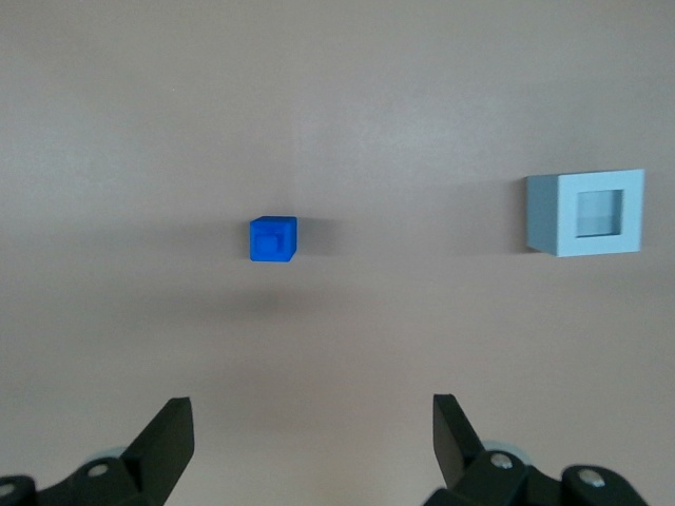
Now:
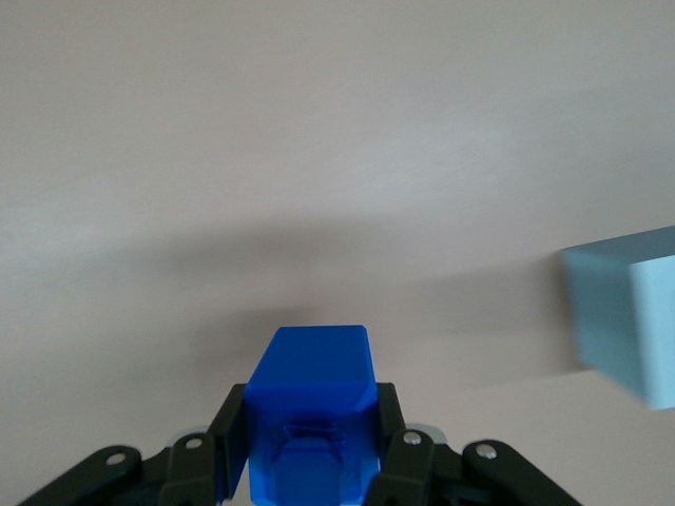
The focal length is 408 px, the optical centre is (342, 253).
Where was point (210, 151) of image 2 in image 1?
[331, 85]
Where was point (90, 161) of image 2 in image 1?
[256, 81]
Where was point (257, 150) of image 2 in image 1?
[360, 88]
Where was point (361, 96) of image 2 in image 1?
[427, 64]
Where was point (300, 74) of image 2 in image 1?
[393, 45]
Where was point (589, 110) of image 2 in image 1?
[562, 91]
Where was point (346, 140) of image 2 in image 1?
[414, 90]
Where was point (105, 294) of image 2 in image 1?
[253, 166]
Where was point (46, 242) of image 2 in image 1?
[222, 129]
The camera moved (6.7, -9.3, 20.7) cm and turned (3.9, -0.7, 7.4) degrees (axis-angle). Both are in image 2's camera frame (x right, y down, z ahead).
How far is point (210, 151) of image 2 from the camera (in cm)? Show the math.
Same point in image 1: (331, 85)
Lens distortion: small
Without the rotation = (331, 85) rotated by (-3.9, 0.7, -7.4) degrees = (317, 119)
Parallax in x = 317 - 210 = 107 px
Pixels from centre = 317 - 342 = -25 px
Depth = (focal length × move right - pixels from centre × move ahead) / parallax = (408 × 6.7 - (-25) × 20.7) / 107 = (2733.6 - (-517.5)) / 107 = 3251.1 / 107 = 30.4 cm
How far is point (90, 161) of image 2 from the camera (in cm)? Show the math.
Same point in image 1: (256, 81)
Lens distortion: small
Without the rotation = (256, 81) rotated by (-3.9, 0.7, -7.4) degrees = (244, 125)
Parallax in x = 244 - 90 = 154 px
Pixels from centre = 244 - 342 = -98 px
Depth = (focal length × move right - pixels from centre × move ahead) / parallax = (408 × 6.7 - (-98) × 20.7) / 154 = (2733.6 - (-2028.6)) / 154 = 4762.2 / 154 = 30.9 cm
